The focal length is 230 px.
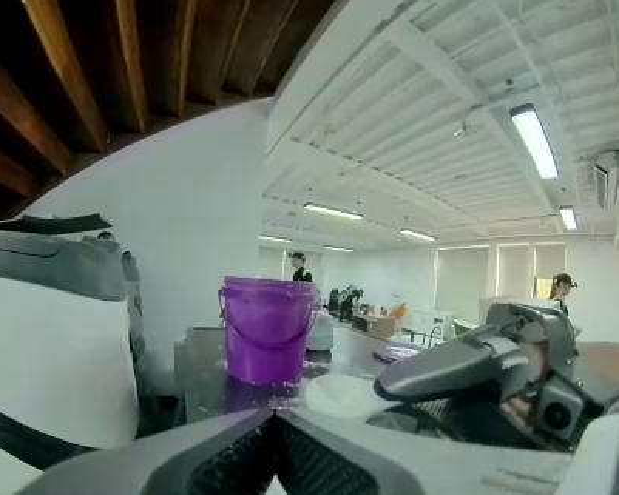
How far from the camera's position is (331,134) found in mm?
2451

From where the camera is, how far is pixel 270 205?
4324 millimetres

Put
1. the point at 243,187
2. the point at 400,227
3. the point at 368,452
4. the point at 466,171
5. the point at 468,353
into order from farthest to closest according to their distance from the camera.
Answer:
the point at 400,227 → the point at 466,171 → the point at 243,187 → the point at 468,353 → the point at 368,452

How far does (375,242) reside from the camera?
5259mm

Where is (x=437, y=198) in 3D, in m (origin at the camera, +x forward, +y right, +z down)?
(3.683, 2.055, -0.833)

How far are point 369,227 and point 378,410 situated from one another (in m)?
5.033

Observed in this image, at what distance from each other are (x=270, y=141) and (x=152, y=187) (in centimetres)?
126.3

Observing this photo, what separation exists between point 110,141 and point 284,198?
124.80 inches

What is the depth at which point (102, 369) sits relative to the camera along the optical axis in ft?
0.827

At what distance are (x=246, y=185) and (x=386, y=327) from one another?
11.248 feet

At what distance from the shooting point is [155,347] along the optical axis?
1.258m

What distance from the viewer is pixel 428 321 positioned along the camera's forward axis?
16.302 ft

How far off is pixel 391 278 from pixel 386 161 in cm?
317.9

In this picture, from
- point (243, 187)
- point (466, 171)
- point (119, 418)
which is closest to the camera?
point (119, 418)

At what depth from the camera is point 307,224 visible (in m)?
4.958

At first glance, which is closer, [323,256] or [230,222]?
[230,222]

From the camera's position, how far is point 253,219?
1.750 meters

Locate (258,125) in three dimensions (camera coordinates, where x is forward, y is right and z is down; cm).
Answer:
(177.9, -37.3, -98.1)

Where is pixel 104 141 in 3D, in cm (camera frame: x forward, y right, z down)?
(108.2, -120.4, -72.6)

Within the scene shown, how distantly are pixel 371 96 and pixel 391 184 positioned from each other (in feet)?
5.302

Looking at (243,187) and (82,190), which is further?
(243,187)

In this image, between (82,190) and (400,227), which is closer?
(82,190)

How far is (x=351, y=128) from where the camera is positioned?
2.325 m
